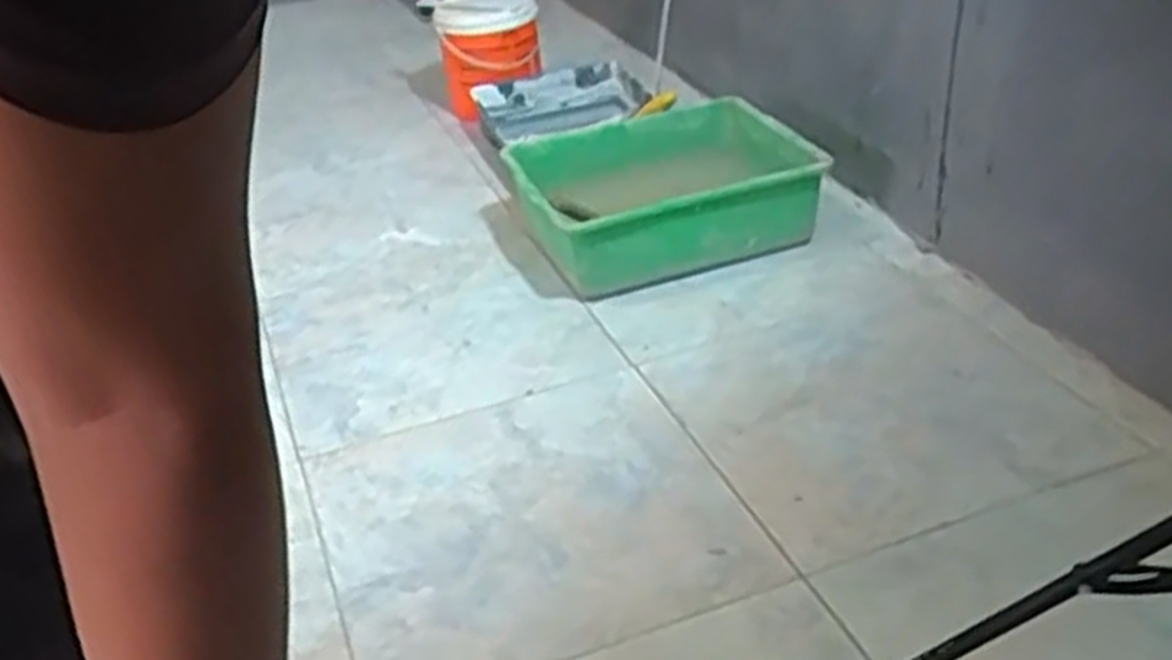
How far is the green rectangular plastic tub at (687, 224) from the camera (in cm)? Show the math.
Opposite edges: (529, 226), (827, 153)
True size ~ 43.9 cm
Apparent size = sqrt((827 - 529)**2 + (226 - 153)**2) = 307 px
Focal length ~ 1130 px
Depth = focal length * true size / apparent size = 1130 * 43.9 / 307 = 161.6 cm
